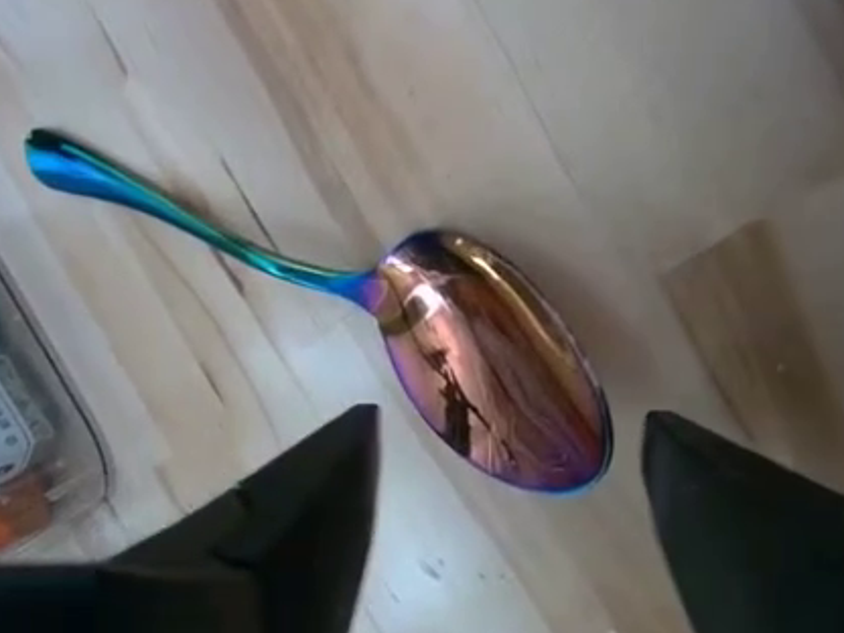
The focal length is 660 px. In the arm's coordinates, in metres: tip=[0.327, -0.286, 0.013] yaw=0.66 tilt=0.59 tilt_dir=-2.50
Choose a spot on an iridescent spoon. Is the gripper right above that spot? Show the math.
Iridescent spoon: at (494, 386)
Spot straight below the gripper: (516, 435)
Offset right in the image ≈ -0.005 m
Offset up in the image ≈ 0.006 m
Image right, in the arm's axes = (cos(yaw), sin(yaw)) = (cos(0.66), sin(0.66)) = (0.790, 0.613)
Image up, in the arm's axes = (-sin(yaw), cos(yaw)) = (-0.613, 0.790)
Move = offset right × image right + offset up × image up = -0.005 × (0.790, 0.613) + 0.006 × (-0.613, 0.790) = (-0.008, 0.002) m
Target = tip + move = (0.327, -0.286) + (-0.008, 0.002) = (0.319, -0.284) m
Length of the move = √((-0.008)² + 0.002²) = 0.008 m
Lined up (within 0.02 m)? 0.008 < 0.02, so yes
